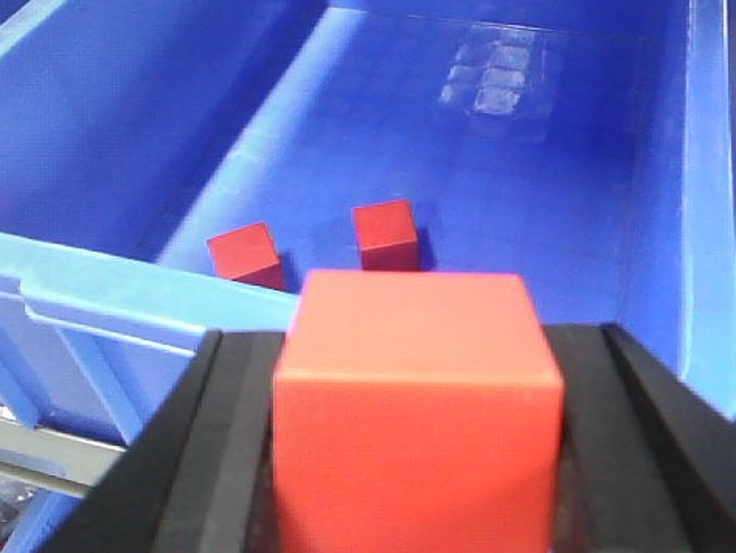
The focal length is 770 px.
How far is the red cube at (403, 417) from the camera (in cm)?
8.8
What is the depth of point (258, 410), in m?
0.089
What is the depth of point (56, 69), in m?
0.417
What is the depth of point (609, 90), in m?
0.610
